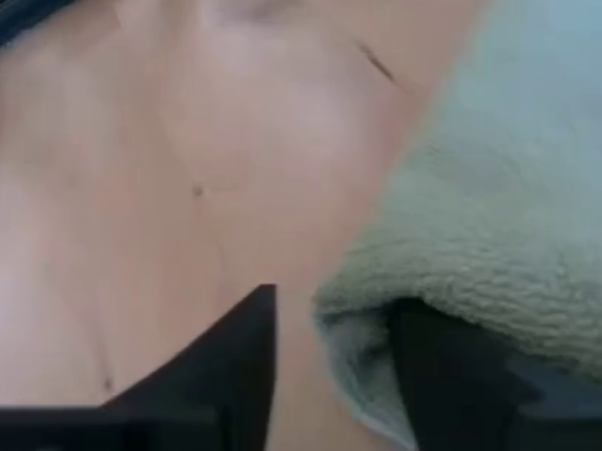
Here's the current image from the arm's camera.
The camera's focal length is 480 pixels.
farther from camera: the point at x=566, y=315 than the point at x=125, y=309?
No.
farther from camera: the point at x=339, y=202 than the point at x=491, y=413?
Yes.
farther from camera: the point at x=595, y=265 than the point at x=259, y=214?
No.
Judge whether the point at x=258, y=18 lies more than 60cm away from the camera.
No.
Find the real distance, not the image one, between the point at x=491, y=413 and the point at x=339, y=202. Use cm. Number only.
9.5
